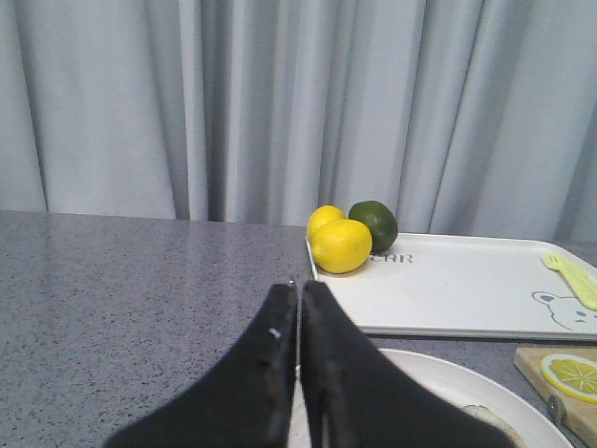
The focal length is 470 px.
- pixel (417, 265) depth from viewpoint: 616 mm
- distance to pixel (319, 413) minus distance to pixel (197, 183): -648 mm
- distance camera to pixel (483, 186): 790 mm
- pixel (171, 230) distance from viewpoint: 682 mm
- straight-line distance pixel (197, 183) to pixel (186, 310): 303 mm
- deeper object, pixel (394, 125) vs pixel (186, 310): pixel (394, 125)
